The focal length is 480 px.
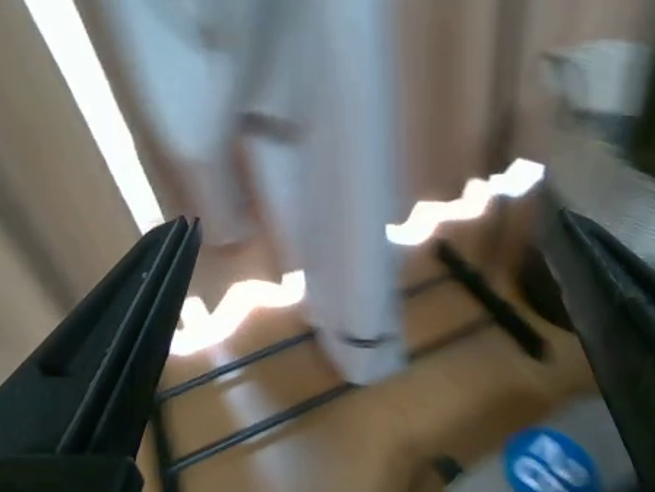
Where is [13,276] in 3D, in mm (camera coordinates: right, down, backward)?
(-574, 55, -878)

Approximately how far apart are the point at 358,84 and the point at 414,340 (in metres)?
0.672

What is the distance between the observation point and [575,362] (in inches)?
37.32

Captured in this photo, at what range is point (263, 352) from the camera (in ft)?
3.436

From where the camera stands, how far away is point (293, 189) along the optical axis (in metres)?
0.682

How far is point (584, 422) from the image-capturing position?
57.6 centimetres

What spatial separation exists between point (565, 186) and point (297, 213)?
0.480m

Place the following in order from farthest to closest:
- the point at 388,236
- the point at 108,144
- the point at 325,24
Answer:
the point at 108,144 > the point at 388,236 > the point at 325,24

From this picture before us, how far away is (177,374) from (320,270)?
510 mm

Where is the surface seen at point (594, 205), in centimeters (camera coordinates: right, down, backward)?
(43.9, -6.6, -76.8)

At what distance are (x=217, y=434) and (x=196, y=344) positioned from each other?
0.768ft

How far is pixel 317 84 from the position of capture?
52.5 centimetres

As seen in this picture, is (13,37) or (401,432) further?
(401,432)

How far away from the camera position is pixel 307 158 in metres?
0.630

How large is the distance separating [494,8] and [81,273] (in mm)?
1033

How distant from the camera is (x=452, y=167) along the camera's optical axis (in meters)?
1.217

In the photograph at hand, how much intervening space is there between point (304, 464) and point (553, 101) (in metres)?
0.780

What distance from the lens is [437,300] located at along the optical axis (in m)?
1.104

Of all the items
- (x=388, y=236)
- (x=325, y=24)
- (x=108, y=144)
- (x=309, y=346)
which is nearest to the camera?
(x=325, y=24)

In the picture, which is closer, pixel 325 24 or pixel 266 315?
pixel 325 24

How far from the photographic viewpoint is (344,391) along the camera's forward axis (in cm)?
95.6

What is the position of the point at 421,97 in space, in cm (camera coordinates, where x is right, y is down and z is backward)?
(21.1, -33.1, -105.6)

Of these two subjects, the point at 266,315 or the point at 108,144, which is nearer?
the point at 108,144
